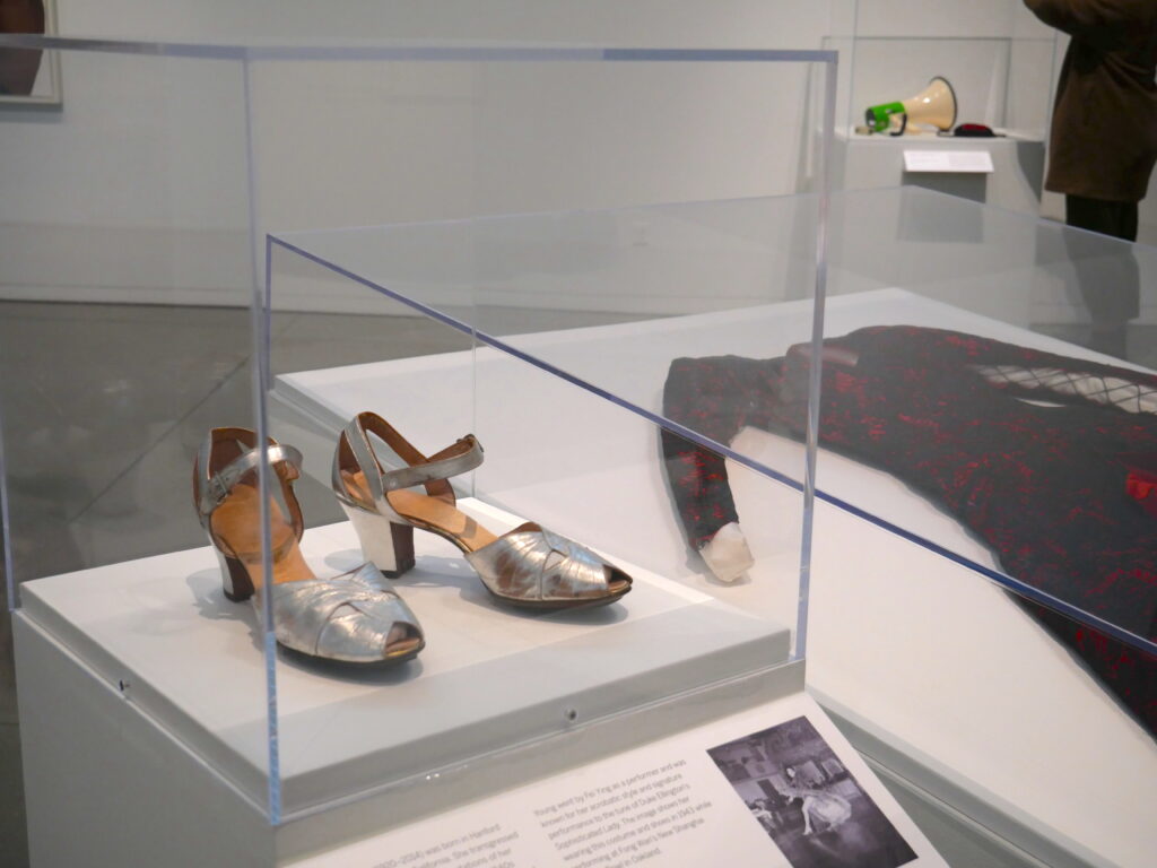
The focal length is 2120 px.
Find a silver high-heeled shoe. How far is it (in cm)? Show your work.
Position in the image: (435, 512)
Edges: (333, 459), (611, 601)
Span in the image = sqrt((611 - 333)**2 + (601 - 459)**2) = 312 px
Actual span ~ 25.1 cm
Distance from the camera = focal length * actual span / span in the image = 2120 * 25.1 / 312 = 170.6 cm
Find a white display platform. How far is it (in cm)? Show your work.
Position in the image: (402, 704)
Edges: (44, 628), (784, 658)
Span in the image = sqrt((784 - 44)**2 + (658 - 628)**2) = 741 px
Actual span ~ 56.2 cm
Distance from the camera = focal length * actual span / span in the image = 2120 * 56.2 / 741 = 160.8 cm
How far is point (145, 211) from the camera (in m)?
1.535
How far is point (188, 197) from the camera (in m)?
1.476
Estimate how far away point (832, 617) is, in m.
2.079
